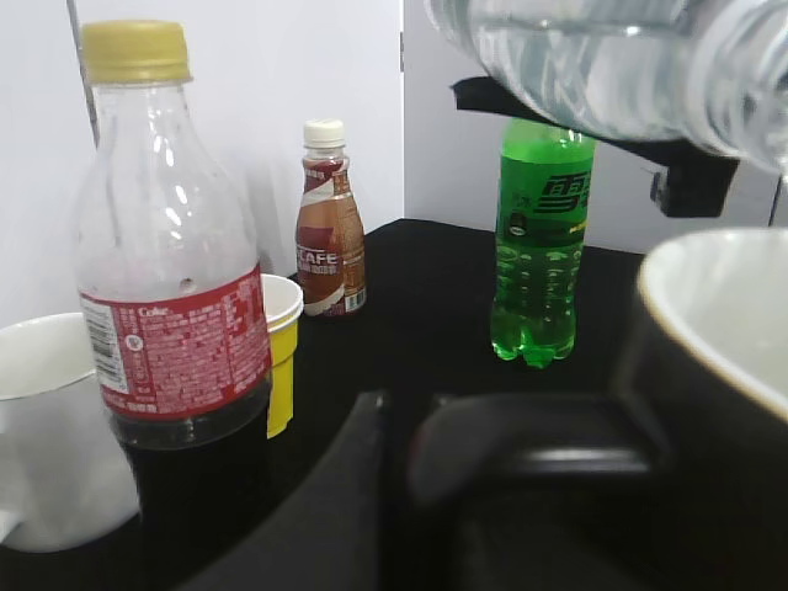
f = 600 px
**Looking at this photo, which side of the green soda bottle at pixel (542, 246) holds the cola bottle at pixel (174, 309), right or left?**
left

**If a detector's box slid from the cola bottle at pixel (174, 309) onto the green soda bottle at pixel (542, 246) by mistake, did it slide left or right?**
right

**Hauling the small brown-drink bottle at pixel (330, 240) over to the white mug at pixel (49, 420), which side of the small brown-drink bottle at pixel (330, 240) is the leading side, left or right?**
left

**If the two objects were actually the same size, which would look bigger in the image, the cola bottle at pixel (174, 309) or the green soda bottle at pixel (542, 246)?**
the cola bottle

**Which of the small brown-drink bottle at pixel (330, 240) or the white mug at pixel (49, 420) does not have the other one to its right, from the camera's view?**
the small brown-drink bottle

